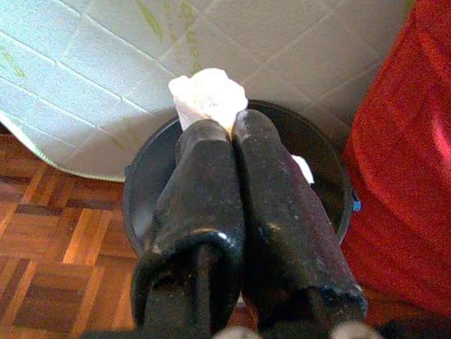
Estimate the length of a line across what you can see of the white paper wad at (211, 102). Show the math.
Actual span ~ 2.5 cm
Edges: (178, 113), (245, 91)
Span in pixels = sqrt((245 - 178)**2 + (113 - 91)**2) = 71 px
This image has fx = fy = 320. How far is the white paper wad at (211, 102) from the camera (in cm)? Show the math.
Depth = focal length * actual span / span in pixels = 320 * 2.5 / 71 = 11.3 cm
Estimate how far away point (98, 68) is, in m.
0.466
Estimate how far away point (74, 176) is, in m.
0.818
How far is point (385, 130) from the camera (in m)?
0.325
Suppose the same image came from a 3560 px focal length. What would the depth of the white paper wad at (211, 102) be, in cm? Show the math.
Depth = focal length * actual span / span in pixels = 3560 * 2.5 / 71 = 125.4 cm
